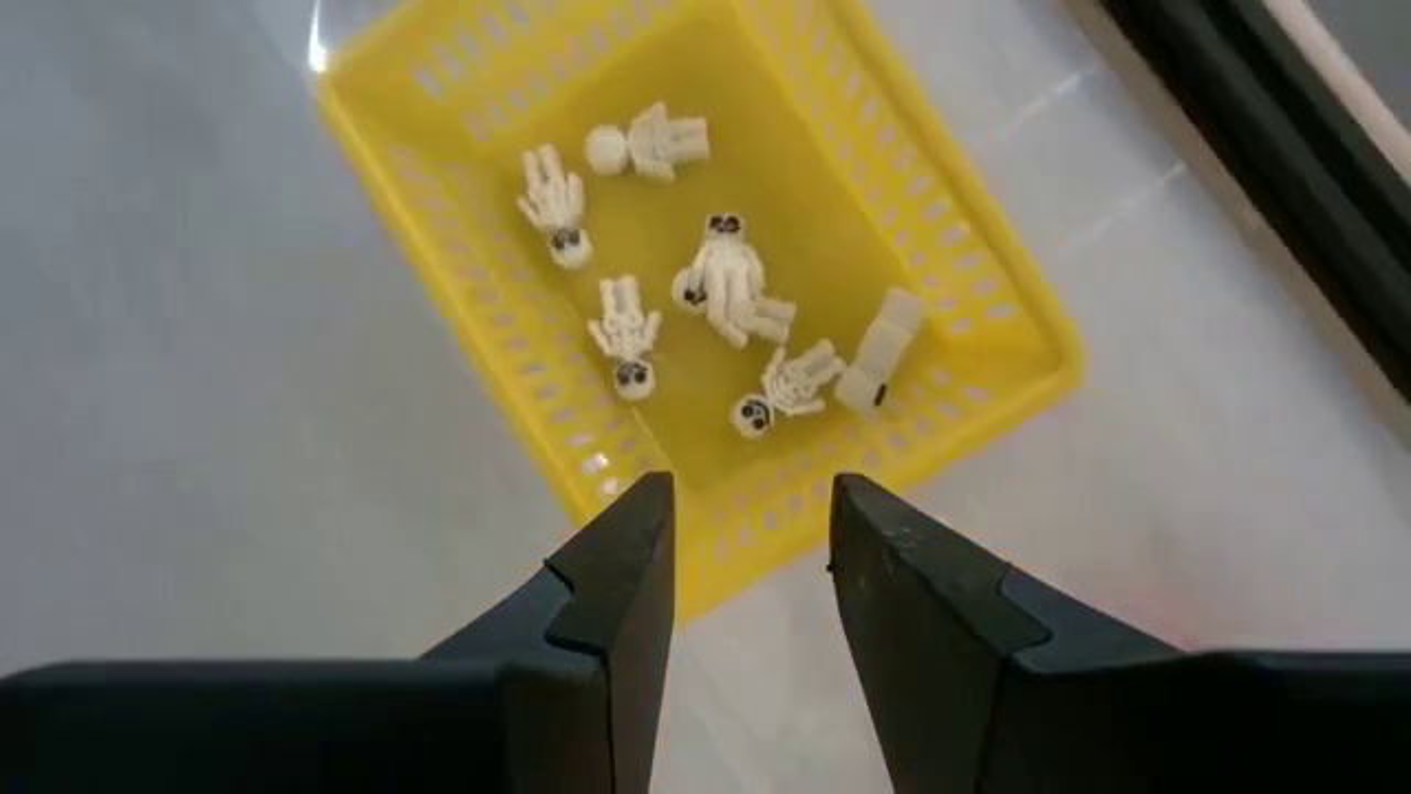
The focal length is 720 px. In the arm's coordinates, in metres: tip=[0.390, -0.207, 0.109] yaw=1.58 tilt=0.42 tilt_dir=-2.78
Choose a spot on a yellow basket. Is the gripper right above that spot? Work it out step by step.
Yellow basket: at (442, 243)
Spot straight below the gripper: (787, 473)
Offset right in the picture ≈ -0.080 m
Offset up in the picture ≈ 0.055 m
Picture right, in the arm's axes = (cos(yaw), sin(yaw)) = (cos(1.58), sin(1.58)) = (-0.009, 1.000)
Picture up, in the arm's axes = (-sin(yaw), cos(yaw)) = (-1.000, -0.009)
Move = offset right × picture right + offset up × picture up = -0.080 × (-0.009, 1.000) + 0.055 × (-1.000, -0.009) = (-0.054, -0.080) m
Goal = tip + move = (0.390, -0.207) + (-0.054, -0.080) = (0.336, -0.287) m
Distance to move = √((-0.054)² + (-0.080)²) = 0.097 m
Lined up (within 0.02 m)? 0.097 ≥ 0.02, so no
